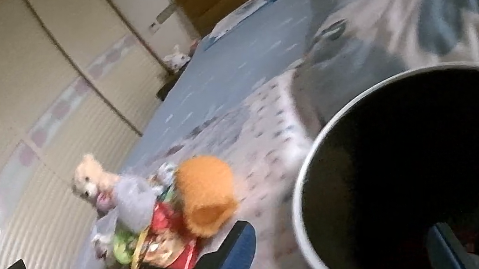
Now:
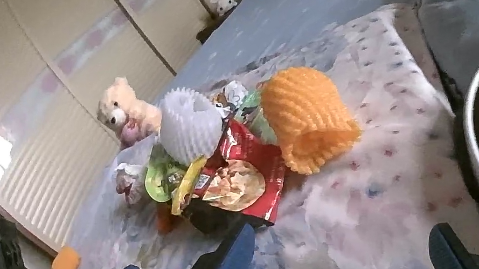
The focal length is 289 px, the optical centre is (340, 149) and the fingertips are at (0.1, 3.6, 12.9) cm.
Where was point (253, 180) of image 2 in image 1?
[177, 243]
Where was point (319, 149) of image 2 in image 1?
[217, 215]
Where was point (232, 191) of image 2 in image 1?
[163, 253]
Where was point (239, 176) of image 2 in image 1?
[168, 241]
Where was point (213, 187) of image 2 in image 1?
[150, 252]
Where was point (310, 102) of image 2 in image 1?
[200, 185]
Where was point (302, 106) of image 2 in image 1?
[194, 189]
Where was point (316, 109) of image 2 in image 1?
[203, 190]
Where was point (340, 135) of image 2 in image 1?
[221, 207]
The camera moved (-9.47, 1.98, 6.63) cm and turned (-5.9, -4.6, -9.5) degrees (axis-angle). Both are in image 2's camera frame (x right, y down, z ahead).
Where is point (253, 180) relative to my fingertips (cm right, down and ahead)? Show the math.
In image 1: (177, 243)
Lens distortion: too large to triangulate
Depth ≈ 20.0 cm
Right of the camera ≈ -6.3 cm
Down from the camera ≈ 2.2 cm
From the fingertips = (right, down, depth) - fingertips = (-6.3, 2.2, 20.0) - (0.1, 3.6, 12.9) = (-6.4, -1.4, 7.1) cm
Would closing now pinch that exact spot? no
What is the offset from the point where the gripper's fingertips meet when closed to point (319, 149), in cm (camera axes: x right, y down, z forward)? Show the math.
In image 1: (217, 215)
Lens distortion: too large to triangulate
Depth ≈ 19.5 cm
Right of the camera = (x - centre x) * depth / focal length = (319 - 340) * 19.5 / 289 = -1.4 cm
Down from the camera = (y - centre y) * depth / focal length = (149 - 149) * 19.5 / 289 = 0.0 cm
From the fingertips = (right, down, depth) - fingertips = (-1.4, 0.0, 19.5) - (0.1, 3.6, 12.9) = (-1.5, -3.6, 6.6) cm
Would closing now pinch that exact spot? no
